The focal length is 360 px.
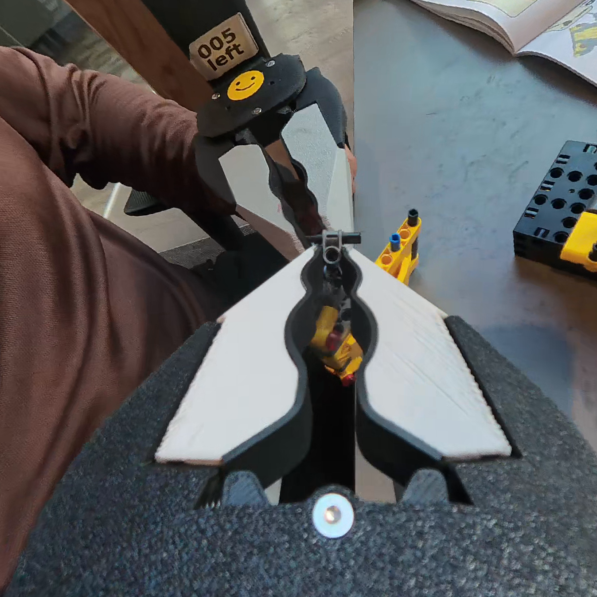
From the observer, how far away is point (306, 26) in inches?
69.45

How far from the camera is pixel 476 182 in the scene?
0.20m

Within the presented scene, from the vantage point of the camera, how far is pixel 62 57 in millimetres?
3421

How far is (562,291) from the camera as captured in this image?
0.524ft

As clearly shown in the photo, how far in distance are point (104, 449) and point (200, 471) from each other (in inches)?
0.74

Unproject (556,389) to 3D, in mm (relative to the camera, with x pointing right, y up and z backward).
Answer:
(115, -40, -148)

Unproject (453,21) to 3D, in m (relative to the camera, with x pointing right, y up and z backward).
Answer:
(0.126, 0.224, -0.267)

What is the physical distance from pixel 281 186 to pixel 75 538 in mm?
169

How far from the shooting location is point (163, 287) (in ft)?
1.14

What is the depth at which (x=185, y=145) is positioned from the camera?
338mm

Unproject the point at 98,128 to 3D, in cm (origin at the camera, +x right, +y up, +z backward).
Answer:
(-19.3, 17.0, -36.9)

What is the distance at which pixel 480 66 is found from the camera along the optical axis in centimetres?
23.7

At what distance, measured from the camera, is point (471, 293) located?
183mm

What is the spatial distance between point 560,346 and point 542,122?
138mm

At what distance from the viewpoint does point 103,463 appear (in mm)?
67
